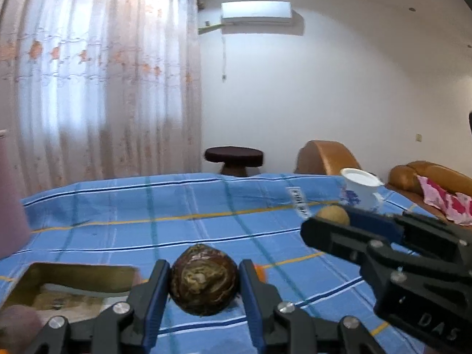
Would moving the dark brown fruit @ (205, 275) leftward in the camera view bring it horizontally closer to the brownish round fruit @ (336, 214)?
no
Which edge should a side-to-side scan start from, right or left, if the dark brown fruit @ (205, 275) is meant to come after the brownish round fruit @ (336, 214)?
right
